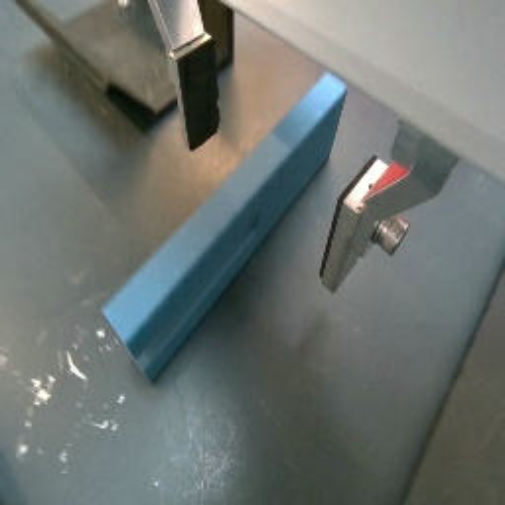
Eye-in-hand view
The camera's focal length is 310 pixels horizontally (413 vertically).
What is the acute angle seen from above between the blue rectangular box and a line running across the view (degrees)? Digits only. 49
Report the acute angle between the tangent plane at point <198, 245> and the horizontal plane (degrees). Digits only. 1
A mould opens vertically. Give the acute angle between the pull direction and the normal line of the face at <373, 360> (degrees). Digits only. 0
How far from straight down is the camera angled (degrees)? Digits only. 33
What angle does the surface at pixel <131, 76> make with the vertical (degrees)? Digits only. 89
